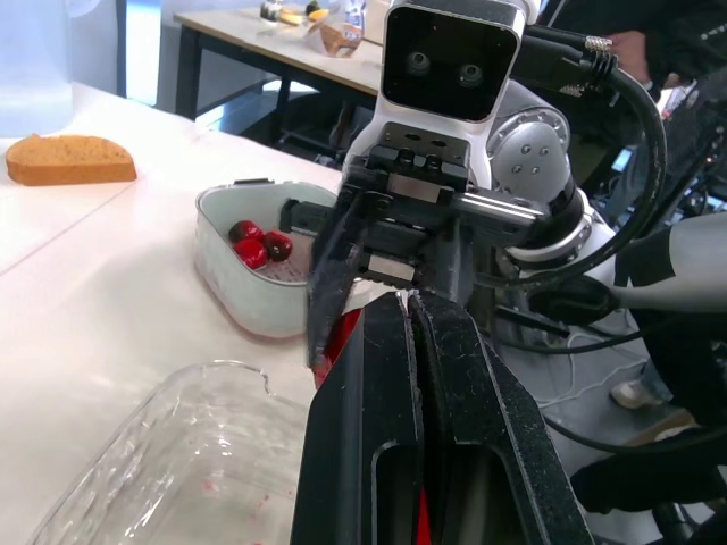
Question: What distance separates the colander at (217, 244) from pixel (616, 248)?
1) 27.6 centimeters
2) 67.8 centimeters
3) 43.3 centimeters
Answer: 1)

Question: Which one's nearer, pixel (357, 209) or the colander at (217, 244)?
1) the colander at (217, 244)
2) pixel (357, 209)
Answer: 2)

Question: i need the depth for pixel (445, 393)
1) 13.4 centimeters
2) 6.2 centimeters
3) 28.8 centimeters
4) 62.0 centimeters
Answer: 2)

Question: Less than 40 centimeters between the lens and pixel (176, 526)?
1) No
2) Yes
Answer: 2)

